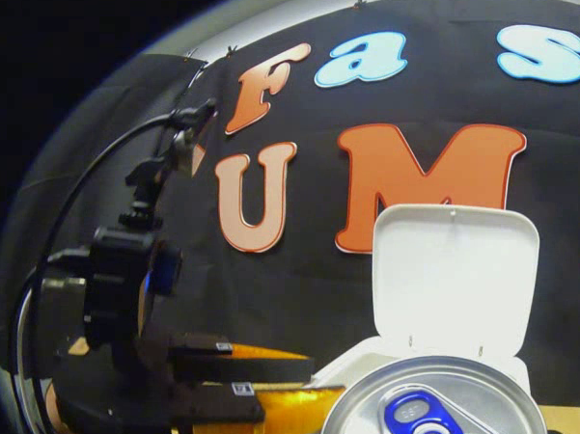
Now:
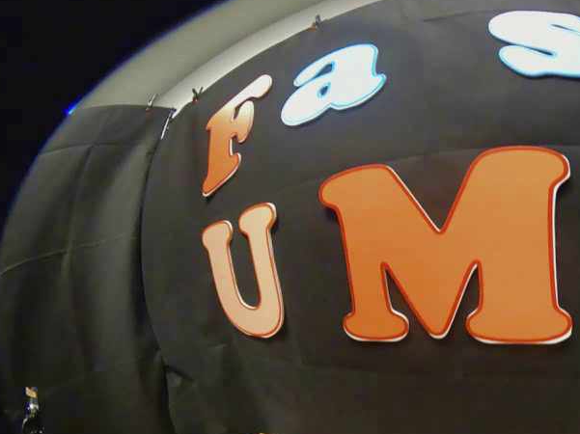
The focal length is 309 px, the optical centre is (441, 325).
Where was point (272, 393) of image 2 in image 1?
[251, 310]
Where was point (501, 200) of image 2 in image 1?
[473, 159]
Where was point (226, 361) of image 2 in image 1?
[211, 277]
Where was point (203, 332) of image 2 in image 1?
[194, 251]
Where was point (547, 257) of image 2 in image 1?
[500, 201]
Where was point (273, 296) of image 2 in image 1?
[276, 216]
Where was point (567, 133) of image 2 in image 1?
[533, 120]
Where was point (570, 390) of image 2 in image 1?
hidden
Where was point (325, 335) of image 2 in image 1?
[317, 248]
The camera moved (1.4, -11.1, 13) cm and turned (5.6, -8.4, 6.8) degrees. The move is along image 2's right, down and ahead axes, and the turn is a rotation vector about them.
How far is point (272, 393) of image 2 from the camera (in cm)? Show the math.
Match in image 1: (251, 310)
Lens distortion: too large to triangulate
Depth by eye ≈ 67.0 cm
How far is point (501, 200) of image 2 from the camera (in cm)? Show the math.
Match in image 1: (473, 159)
Lens distortion: too large to triangulate
Depth by eye ≈ 34.4 cm
